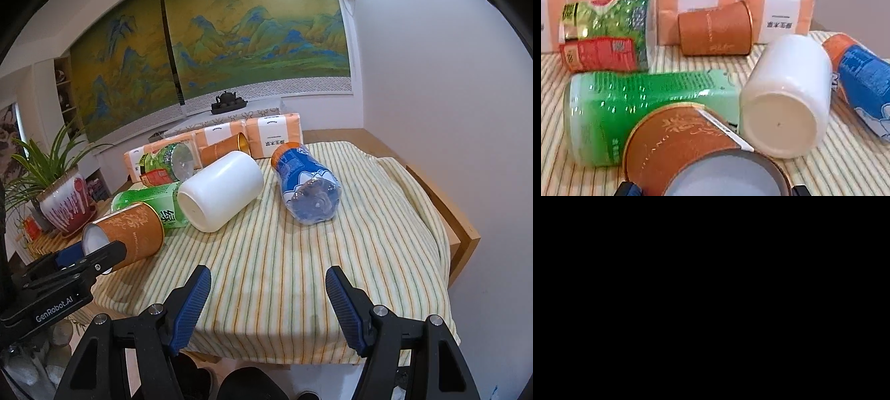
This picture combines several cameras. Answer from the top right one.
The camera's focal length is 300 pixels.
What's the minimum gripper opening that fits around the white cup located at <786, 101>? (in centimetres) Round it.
7
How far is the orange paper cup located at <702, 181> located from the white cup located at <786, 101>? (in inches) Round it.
4
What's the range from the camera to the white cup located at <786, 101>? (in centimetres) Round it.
20
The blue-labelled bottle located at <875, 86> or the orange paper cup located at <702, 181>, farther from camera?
blue-labelled bottle
